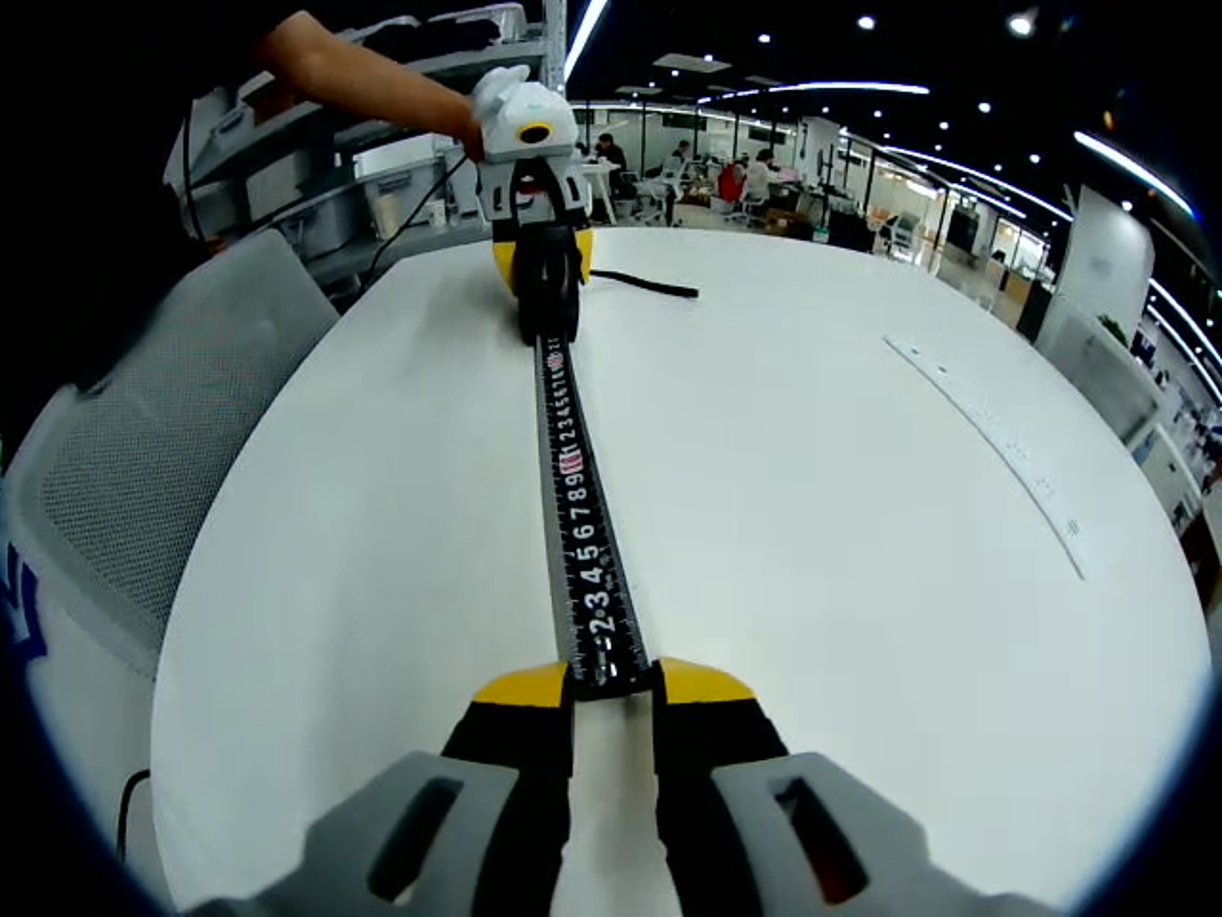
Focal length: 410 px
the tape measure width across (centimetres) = 2.6
